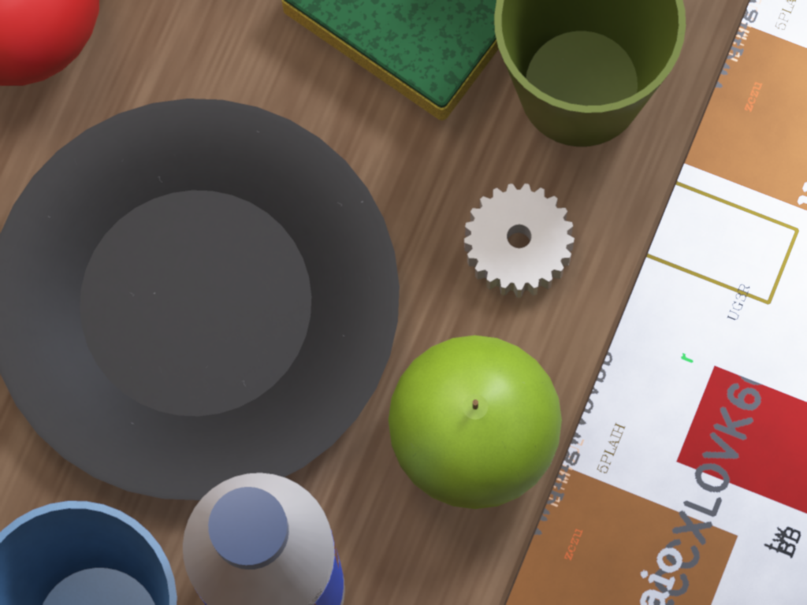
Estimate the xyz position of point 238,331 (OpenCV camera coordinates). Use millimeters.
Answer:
(-74, 13, 1329)

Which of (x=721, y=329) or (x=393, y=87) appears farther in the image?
(x=721, y=329)

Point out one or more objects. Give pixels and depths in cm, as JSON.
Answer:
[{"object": "gear", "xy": [525, 220], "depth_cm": 132.6}, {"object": "bottle", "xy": [262, 545], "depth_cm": 112.5}]

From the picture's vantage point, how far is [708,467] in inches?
81.78

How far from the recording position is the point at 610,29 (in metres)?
1.348

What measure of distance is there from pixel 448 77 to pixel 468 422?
0.170 m

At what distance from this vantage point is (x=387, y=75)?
4.401 ft

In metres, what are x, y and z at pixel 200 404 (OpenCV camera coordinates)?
(-0.090, 0.045, 1.322)

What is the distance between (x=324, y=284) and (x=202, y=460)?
0.316ft

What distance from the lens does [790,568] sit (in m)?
2.060

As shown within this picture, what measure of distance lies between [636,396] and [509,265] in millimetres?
781

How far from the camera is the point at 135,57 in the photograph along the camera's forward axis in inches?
53.66

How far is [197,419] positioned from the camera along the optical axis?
132.0cm

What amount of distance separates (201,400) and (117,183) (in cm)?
10.6

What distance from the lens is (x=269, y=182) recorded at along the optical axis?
1339 mm

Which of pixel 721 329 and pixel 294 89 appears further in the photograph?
pixel 721 329

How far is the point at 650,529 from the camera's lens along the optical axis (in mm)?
2068
